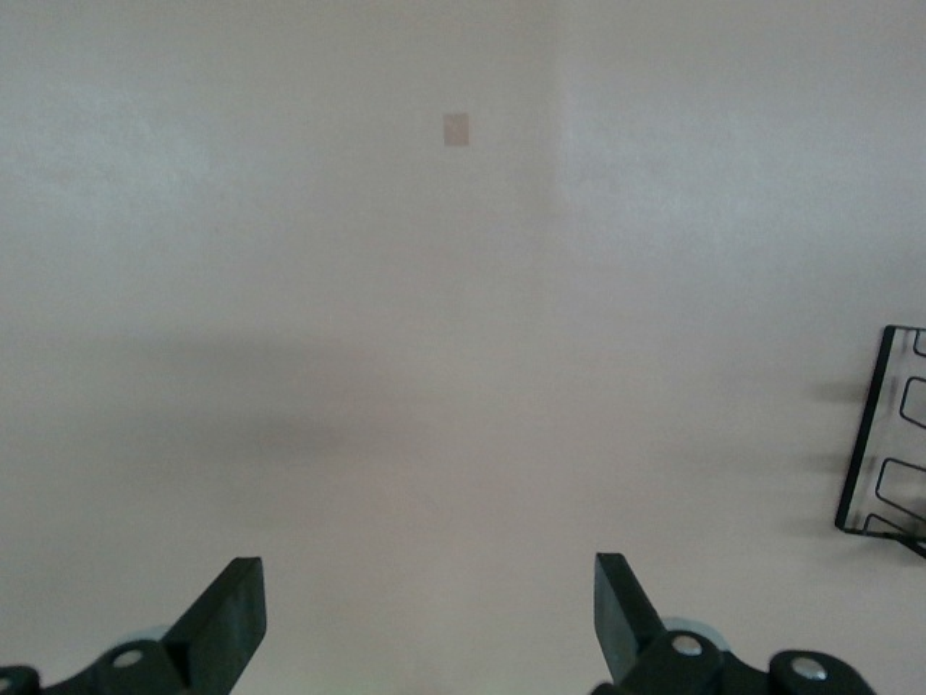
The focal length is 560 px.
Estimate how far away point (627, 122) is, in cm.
53.2
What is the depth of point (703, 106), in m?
0.530
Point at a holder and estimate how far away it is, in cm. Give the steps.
Pixel: (886, 442)
Opposite edges: (880, 342), (880, 537)
Size in the image = 537 - 342 = 195 px
True size ≈ 21.3 cm
Depth = focal length · true size / size in the image = 560 · 21.3 / 195 = 61.2 cm
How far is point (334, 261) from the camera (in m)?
0.553
